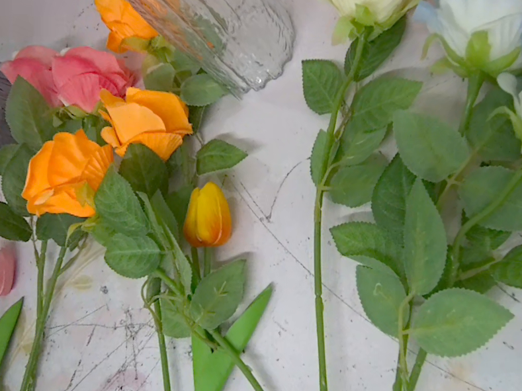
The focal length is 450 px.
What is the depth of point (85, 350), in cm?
39.1
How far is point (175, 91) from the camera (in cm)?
37.4
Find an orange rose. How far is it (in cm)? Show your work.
Position in the image: (71, 163)
Edges: (53, 212), (82, 131)
Span in the image = sqrt((82 - 53)**2 + (212 - 131)**2) = 86 px
Real span ~ 6.0 cm
Distance = focal length * real span / span in the image = 450 * 6.0 / 86 = 31.4 cm
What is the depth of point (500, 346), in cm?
25.8
